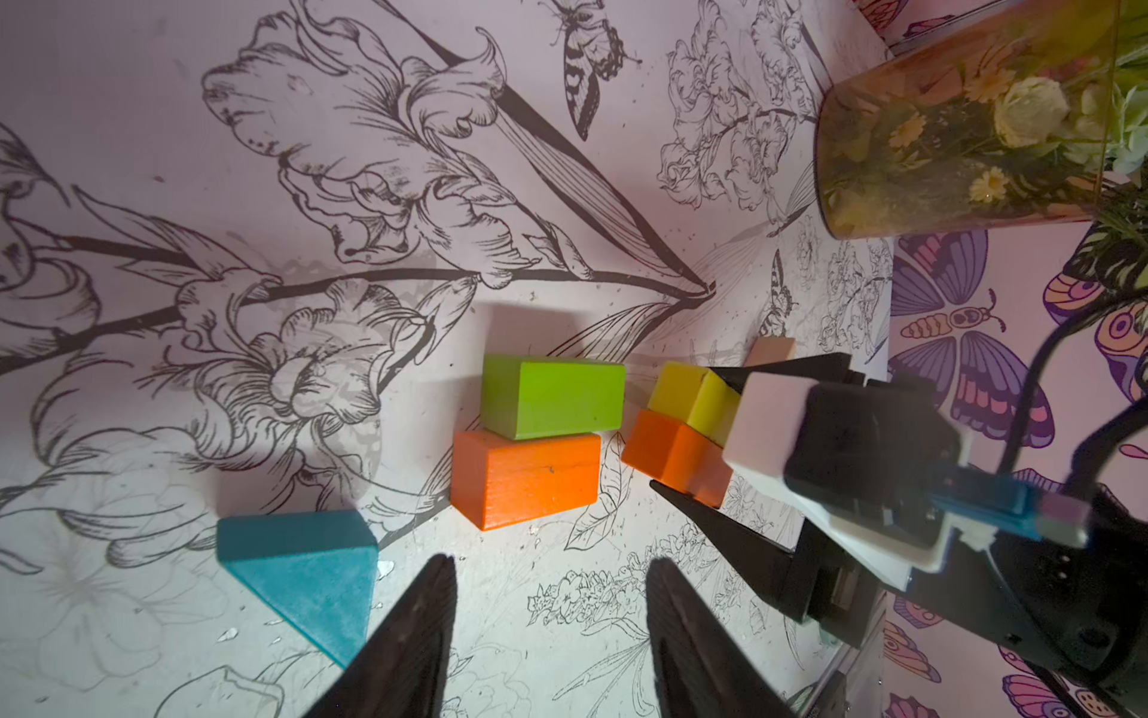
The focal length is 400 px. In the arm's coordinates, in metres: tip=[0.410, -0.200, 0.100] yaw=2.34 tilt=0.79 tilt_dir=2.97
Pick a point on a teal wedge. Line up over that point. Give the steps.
Teal wedge: at (304, 572)
Going straight down, the gripper lands at: (419, 478)
Error right in the image ≈ -0.043 m
Error up in the image ≈ -0.008 m
Image right, in the arm's axes = (cos(yaw), sin(yaw)) = (cos(2.34), sin(2.34)) = (-0.696, 0.718)
Image up, in the arm's axes = (-sin(yaw), cos(yaw)) = (-0.718, -0.696)
Move = error right * image right + error up * image up = -0.043 * (-0.696, 0.718) + (-0.008) * (-0.718, -0.696) = (0.036, -0.025) m
New position = tip + move = (0.410, -0.200) + (0.036, -0.025) = (0.446, -0.225) m
Distance to move = sqrt(0.036^2 + (-0.025)^2) = 0.044 m
Lined up already (within 0.02 m)? 0.044 >= 0.02, so no
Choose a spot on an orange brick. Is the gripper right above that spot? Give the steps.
Orange brick: at (524, 478)
Going straight down, the gripper lands at: (419, 478)
Error right in the image ≈ 0.031 m
Error up in the image ≈ 0.002 m
Image right, in the arm's axes = (cos(yaw), sin(yaw)) = (cos(2.34), sin(2.34)) = (-0.696, 0.718)
Image up, in the arm's axes = (-sin(yaw), cos(yaw)) = (-0.718, -0.696)
Move = error right * image right + error up * image up = 0.031 * (-0.696, 0.718) + 0.002 * (-0.718, -0.696) = (-0.023, 0.021) m
New position = tip + move = (0.410, -0.200) + (-0.023, 0.021) = (0.387, -0.179) m
Distance to move = sqrt((-0.023)^2 + 0.021^2) = 0.031 m
Lined up (within 0.02 m)? 0.031 >= 0.02, so no
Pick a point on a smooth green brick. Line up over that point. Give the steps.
Smooth green brick: at (552, 395)
Going straight down, the gripper lands at: (419, 478)
Error right in the image ≈ 0.045 m
Error up in the image ≈ 0.032 m
Image right, in the arm's axes = (cos(yaw), sin(yaw)) = (cos(2.34), sin(2.34)) = (-0.696, 0.718)
Image up, in the arm's axes = (-sin(yaw), cos(yaw)) = (-0.718, -0.696)
Move = error right * image right + error up * image up = 0.045 * (-0.696, 0.718) + 0.032 * (-0.718, -0.696) = (-0.054, 0.010) m
New position = tip + move = (0.410, -0.200) + (-0.054, 0.010) = (0.356, -0.190) m
Distance to move = sqrt((-0.054)^2 + 0.010^2) = 0.055 m
Lined up already (within 0.02 m)? 0.055 >= 0.02, so no
